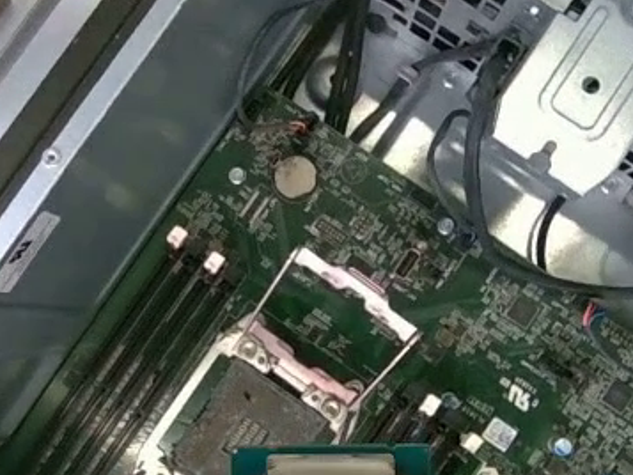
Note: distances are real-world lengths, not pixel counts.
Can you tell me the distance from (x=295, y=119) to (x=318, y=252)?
0.062 m

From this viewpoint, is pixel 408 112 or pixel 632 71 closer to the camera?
pixel 632 71

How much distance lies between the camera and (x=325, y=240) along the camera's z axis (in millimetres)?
331

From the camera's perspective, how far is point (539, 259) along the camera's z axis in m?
0.336

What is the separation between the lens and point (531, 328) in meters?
0.328

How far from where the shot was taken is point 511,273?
32.2 cm

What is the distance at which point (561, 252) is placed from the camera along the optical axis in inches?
13.63

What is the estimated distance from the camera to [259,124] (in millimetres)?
331

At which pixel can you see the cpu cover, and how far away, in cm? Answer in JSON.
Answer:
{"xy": [298, 360], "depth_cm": 31.8}

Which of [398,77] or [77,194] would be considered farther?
[398,77]

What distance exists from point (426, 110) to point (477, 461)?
0.168 meters

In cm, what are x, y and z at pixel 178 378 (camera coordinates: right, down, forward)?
(-6.4, 6.5, 32.1)

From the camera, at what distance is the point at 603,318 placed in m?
0.329

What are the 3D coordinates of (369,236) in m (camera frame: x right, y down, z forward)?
(0.025, 0.000, 0.332)

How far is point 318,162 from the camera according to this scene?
1.102ft

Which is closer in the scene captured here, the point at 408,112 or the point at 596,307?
the point at 596,307

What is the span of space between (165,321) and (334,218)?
0.092 meters

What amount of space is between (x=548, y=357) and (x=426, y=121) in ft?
0.417
